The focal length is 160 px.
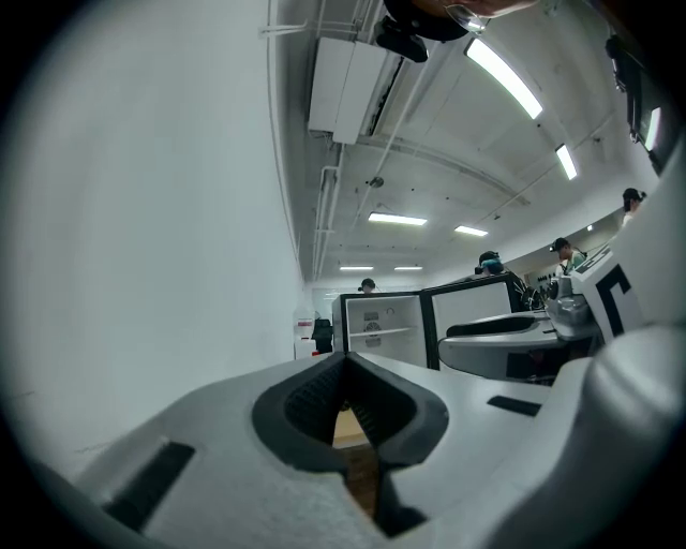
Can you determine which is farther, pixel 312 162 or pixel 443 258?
pixel 443 258

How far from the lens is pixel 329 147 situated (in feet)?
5.453

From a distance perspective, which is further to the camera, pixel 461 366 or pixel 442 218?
pixel 442 218

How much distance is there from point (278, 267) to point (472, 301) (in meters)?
1.293

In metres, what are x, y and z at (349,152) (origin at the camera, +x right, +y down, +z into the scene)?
(0.095, -1.858, 2.159)

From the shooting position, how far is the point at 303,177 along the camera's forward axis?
2.431m

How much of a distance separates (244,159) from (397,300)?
95.8 cm

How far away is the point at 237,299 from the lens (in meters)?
0.511

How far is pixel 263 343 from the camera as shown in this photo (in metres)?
0.759

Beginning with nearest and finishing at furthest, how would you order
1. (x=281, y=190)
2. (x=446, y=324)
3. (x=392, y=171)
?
1. (x=446, y=324)
2. (x=281, y=190)
3. (x=392, y=171)

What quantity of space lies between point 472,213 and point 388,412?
5.219 m

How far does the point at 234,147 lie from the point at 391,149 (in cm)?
240.3

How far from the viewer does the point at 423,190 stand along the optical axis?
2.982 metres

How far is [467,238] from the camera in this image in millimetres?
4404

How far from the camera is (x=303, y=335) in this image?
84.62 inches

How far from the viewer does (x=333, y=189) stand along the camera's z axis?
83.67 inches

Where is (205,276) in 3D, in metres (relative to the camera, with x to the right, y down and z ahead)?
(-0.344, 0.007, 0.331)

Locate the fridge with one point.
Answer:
(381, 332)
